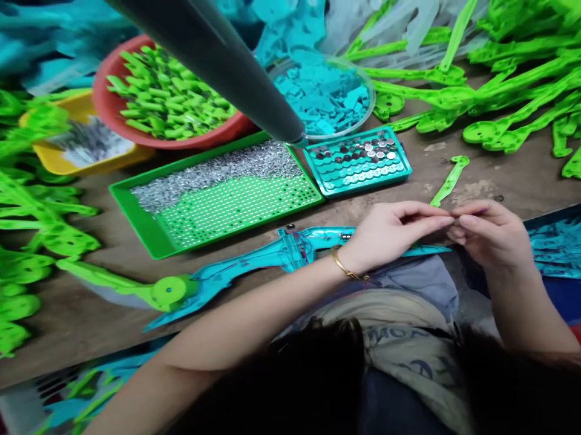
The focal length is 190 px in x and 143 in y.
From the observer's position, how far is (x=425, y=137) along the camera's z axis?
244 millimetres

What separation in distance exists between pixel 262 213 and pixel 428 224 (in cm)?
24.5

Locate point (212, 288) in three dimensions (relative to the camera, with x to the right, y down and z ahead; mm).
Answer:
(-102, 137, 357)

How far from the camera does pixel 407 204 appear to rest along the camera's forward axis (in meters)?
0.160

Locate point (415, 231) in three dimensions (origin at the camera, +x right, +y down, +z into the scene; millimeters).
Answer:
(107, 17, 149)

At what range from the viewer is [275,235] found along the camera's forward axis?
13.35 inches

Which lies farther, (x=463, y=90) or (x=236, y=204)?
(x=236, y=204)

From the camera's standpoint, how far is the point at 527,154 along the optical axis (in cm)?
17.8

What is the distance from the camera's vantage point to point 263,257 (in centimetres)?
33.0

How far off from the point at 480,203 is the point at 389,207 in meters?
0.096

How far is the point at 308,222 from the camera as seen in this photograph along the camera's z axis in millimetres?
315

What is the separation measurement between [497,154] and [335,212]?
0.285 m

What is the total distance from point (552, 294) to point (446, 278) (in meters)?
0.465

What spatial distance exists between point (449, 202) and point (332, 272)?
0.220 meters

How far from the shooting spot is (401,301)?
0.954 feet

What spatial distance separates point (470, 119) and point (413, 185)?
16.9cm

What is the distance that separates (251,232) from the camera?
1.163 feet

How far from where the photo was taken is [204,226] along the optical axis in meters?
0.372

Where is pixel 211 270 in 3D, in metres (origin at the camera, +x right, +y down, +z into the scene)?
(-0.104, 0.104, 0.362)
